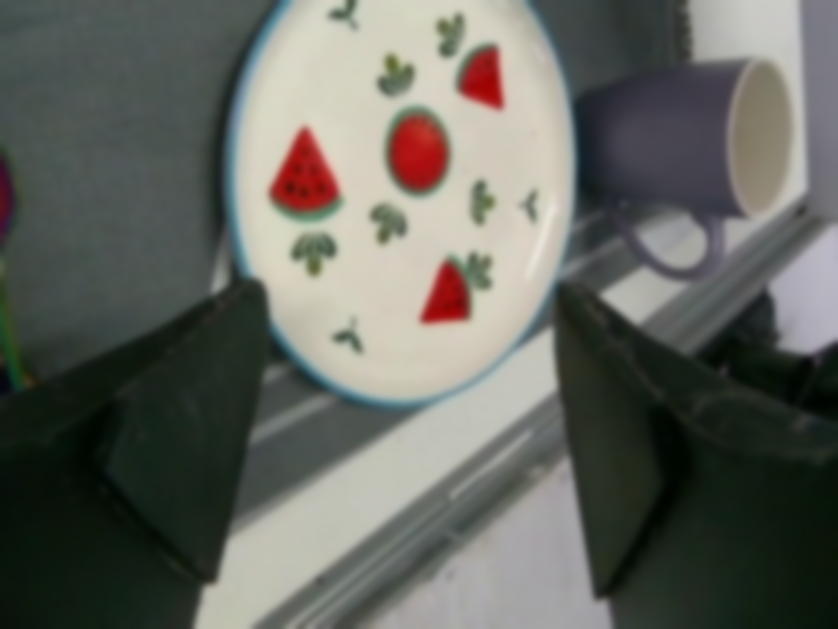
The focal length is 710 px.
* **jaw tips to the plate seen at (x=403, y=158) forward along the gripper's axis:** 5.5 inches
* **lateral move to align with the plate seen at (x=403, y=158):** 0.4 inches to the left
